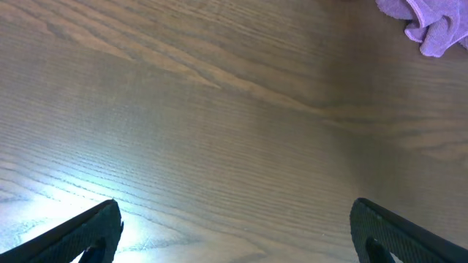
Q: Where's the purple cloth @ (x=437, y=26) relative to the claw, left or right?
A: right
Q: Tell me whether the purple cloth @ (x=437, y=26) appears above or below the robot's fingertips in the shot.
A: above
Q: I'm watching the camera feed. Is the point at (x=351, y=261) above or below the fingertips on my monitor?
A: below
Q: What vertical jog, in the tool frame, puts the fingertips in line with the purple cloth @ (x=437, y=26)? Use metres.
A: up: 0.067 m
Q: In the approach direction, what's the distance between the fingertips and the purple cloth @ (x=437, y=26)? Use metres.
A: 0.266 m
